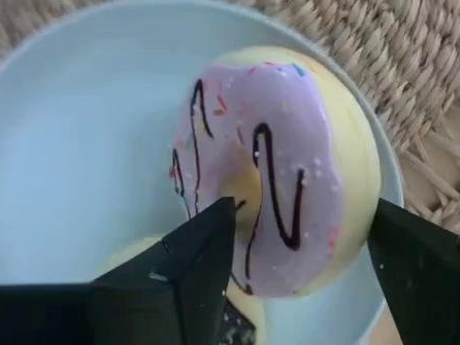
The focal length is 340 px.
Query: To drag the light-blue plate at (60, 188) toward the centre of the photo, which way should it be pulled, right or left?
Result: Right
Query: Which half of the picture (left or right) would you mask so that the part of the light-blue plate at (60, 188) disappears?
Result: Left
